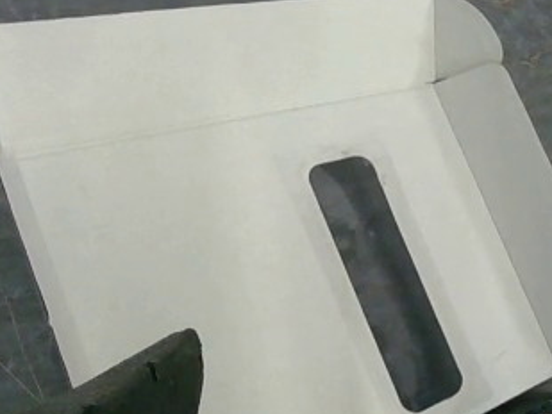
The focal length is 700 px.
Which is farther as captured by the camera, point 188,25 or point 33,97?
point 188,25

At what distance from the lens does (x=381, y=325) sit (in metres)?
0.384

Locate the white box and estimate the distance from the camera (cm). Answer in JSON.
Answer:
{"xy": [208, 165], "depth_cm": 38.5}

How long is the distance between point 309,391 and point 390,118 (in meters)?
0.180

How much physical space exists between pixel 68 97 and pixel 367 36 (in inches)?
6.96

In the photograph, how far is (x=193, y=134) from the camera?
15.31 inches

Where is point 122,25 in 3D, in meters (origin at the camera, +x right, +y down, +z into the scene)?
(-0.073, -0.088, 0.365)

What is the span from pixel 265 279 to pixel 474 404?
14.0 centimetres

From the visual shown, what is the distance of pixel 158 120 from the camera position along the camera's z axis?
38.5 centimetres

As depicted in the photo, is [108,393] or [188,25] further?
[188,25]

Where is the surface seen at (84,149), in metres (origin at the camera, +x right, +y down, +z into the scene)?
(-0.092, -0.028, 0.367)

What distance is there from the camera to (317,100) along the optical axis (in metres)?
0.426

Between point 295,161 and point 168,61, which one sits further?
point 295,161

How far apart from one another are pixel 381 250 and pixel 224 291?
0.097 m

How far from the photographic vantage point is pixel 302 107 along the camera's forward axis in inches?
16.55

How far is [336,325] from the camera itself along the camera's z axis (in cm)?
37.5

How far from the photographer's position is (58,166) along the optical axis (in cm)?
35.9

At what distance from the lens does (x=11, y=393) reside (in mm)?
375
